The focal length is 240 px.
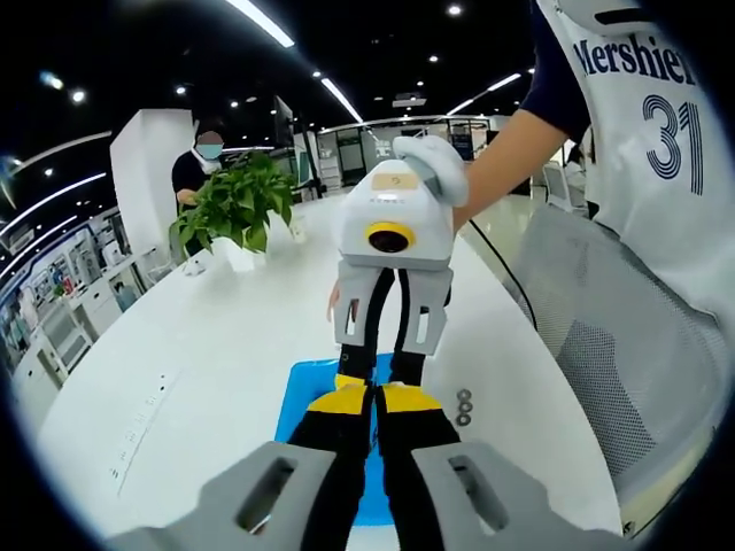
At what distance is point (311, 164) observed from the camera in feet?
5.60

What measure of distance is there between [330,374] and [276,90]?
4.54 m

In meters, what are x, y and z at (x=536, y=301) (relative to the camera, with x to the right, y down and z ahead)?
(0.275, 0.039, 0.333)

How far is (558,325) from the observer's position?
0.28 meters

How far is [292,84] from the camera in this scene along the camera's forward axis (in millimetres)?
2949

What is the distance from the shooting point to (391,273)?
0.19 metres

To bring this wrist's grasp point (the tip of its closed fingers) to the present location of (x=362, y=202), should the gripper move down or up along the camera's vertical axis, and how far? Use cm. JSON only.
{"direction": "up", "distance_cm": 9.9}

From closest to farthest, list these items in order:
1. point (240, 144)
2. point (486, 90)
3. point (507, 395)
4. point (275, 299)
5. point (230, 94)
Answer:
point (507, 395) < point (275, 299) < point (230, 94) < point (486, 90) < point (240, 144)

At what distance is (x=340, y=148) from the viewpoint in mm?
5556

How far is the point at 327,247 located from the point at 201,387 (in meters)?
0.53

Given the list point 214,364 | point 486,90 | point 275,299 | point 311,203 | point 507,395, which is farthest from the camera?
point 486,90

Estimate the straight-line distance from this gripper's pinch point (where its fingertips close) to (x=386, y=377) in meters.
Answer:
0.13

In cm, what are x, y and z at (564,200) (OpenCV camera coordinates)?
(162.4, -65.2, 148.0)

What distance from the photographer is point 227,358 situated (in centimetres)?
33.0

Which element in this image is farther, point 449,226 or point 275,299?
point 275,299

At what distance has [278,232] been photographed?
3.315 ft

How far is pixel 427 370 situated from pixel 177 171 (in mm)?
1643

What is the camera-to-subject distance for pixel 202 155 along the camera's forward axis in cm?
104.7

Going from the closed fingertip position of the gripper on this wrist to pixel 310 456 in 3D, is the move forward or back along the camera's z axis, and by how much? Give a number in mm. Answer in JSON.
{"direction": "back", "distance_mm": 65}

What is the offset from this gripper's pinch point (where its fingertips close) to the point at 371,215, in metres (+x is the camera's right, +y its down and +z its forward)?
(-0.003, -0.092, 0.010)

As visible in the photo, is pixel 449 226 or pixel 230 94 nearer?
pixel 449 226

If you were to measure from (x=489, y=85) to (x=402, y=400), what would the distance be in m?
5.75

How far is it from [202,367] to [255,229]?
1.209 ft

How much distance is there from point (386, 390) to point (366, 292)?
7.9 cm

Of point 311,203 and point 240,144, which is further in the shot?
point 240,144

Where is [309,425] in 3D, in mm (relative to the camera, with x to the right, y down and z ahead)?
(-21, 50, 69)

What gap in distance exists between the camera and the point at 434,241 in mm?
138
